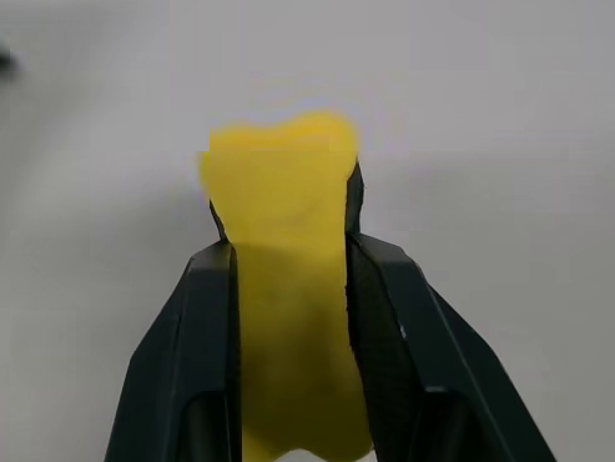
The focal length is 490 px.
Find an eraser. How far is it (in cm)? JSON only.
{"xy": [282, 192], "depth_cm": 9.3}
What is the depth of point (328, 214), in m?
0.09
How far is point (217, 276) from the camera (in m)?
0.08
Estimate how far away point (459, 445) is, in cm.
6.1
